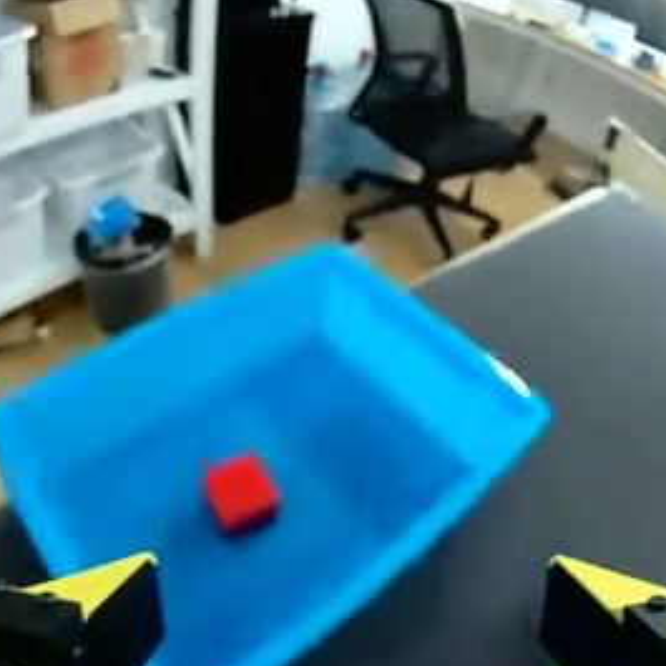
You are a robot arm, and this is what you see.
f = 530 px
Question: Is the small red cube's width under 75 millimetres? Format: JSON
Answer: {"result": true}

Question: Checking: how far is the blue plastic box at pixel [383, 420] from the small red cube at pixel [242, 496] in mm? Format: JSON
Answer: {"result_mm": 112}

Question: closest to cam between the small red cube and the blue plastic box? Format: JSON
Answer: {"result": "small red cube"}

